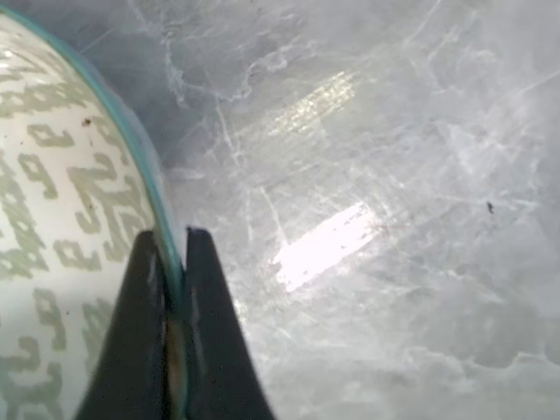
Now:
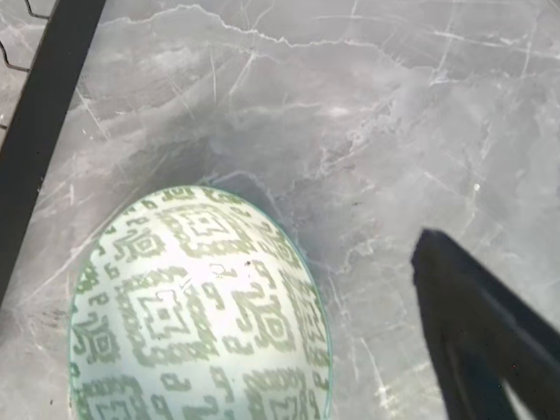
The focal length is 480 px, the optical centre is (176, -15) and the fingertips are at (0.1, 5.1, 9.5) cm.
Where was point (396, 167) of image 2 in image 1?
out of view
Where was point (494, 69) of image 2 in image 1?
out of view
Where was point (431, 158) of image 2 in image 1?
out of view
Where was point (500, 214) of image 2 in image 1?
out of view
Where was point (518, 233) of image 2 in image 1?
[499, 21]
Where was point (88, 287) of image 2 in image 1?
out of view
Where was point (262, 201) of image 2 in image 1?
[111, 0]
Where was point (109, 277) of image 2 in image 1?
out of view
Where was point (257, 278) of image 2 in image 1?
[103, 146]
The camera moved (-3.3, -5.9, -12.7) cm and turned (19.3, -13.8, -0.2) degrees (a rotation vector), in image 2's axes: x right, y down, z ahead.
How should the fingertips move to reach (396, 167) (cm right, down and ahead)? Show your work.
In image 1: out of view, so can't triangulate
Depth by eye ≈ 26.8 cm
Right of the camera ≈ 12.3 cm
Down from the camera ≈ 9.5 cm
From the fingertips = (right, down, depth) - fingertips = (12.3, 9.5, 26.8) - (0.1, 5.1, 9.5) = (12.2, 4.4, 17.3) cm
Would closing now pinch that exact spot? no
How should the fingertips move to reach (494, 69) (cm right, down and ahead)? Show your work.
In image 1: out of view, so can't triangulate
Depth by eye ≈ 27.5 cm
Right of the camera ≈ 18.3 cm
Down from the camera ≈ 4.5 cm
From the fingertips = (right, down, depth) - fingertips = (18.3, 4.5, 27.5) - (0.1, 5.1, 9.5) = (18.2, -0.6, 18.0) cm
Would closing now pinch that exact spot? no
